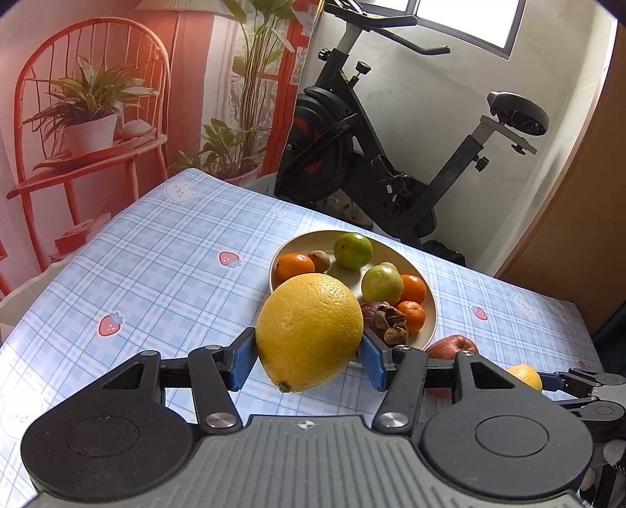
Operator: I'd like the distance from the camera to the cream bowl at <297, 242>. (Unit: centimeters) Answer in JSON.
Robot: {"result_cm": 34.8}
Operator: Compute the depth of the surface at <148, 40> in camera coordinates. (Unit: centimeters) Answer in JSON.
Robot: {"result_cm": 45.1}
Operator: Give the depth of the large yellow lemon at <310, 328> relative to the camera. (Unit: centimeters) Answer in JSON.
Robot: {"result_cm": 11.7}
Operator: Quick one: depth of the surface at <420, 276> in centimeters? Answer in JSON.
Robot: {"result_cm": 34.7}
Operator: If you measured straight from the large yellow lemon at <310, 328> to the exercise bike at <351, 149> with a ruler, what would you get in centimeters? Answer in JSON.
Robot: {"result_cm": 104.5}
